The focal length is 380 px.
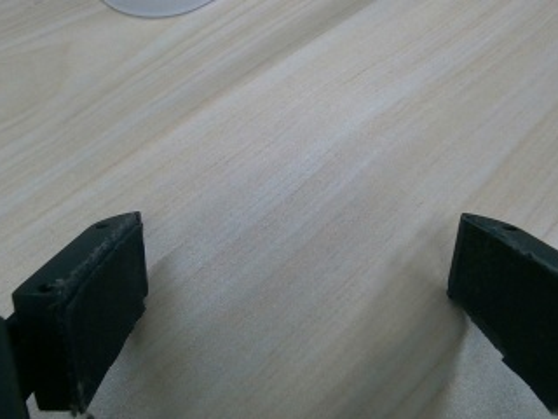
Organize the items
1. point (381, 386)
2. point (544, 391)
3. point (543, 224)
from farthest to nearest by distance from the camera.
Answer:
point (543, 224)
point (381, 386)
point (544, 391)

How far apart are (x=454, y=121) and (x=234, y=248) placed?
0.094 m

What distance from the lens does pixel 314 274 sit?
0.116m

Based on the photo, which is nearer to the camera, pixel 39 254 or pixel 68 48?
pixel 39 254

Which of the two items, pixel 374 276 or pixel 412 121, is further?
pixel 412 121

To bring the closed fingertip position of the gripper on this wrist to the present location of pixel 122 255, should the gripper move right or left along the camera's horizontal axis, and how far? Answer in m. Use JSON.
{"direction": "left", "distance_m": 0.039}

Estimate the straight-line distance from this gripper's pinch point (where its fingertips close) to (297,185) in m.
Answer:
0.022

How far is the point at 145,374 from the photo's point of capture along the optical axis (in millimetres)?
103

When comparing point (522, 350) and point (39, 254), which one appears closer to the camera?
point (522, 350)

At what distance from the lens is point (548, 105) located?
146 millimetres

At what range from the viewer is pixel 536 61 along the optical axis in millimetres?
156

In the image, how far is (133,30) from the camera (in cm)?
16.3

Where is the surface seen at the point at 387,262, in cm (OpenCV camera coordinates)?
(3.3, 1.6, 11.8)

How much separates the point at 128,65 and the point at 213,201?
0.246 ft

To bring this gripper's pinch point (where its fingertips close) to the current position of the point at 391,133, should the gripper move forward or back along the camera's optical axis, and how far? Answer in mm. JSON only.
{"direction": "forward", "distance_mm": 26}

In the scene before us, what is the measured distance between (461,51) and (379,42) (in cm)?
3.4

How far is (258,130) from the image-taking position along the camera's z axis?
14.0cm

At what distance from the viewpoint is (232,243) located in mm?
120

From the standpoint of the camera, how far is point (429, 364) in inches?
4.15

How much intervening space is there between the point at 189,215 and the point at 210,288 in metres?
0.026

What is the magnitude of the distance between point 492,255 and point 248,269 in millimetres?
65

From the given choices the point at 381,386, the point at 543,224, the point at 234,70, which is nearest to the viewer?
the point at 381,386

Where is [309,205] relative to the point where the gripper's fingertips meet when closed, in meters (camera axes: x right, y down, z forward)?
(0.005, -0.009, 0.013)

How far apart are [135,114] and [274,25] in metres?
0.072

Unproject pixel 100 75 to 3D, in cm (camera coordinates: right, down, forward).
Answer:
(-7.3, -5.5, 15.1)

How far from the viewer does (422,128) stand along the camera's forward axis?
141 mm

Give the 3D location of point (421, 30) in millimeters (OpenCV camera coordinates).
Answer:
(61, -77, 163)
